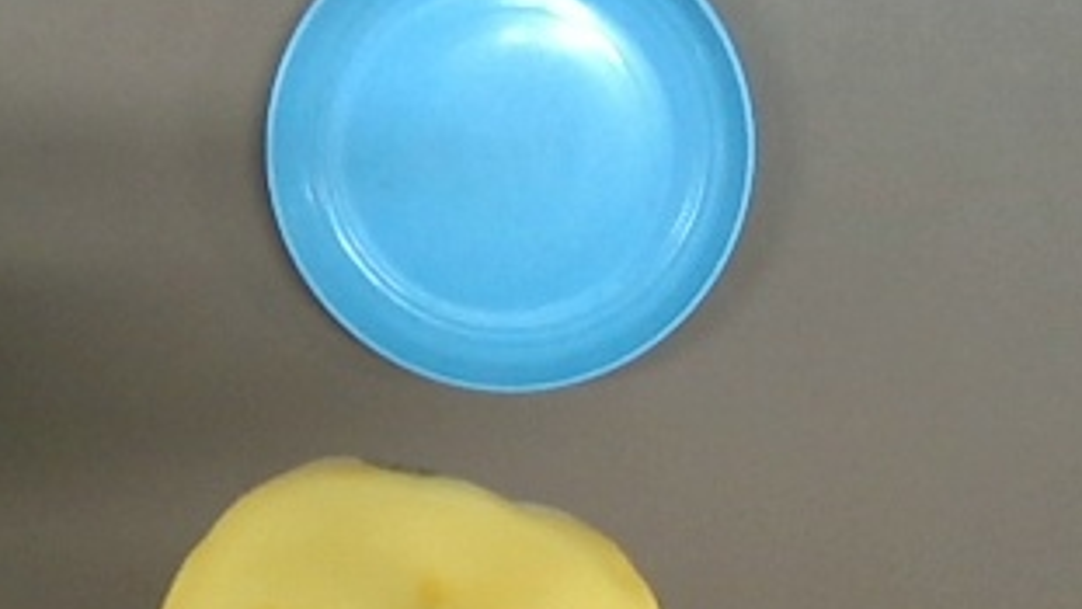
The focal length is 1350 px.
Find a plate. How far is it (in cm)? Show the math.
Position in the image: (509, 113)
Edges: (269, 147), (753, 147)
Size in pixels = 753 − 269 = 484 px
Actual size ≈ 19.7 cm
Distance = focal length × actual size / size in pixels = 1350 × 19.7 / 484 = 54.9 cm
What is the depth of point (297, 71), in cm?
54.5
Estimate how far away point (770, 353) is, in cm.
58.3
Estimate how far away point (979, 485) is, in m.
0.595
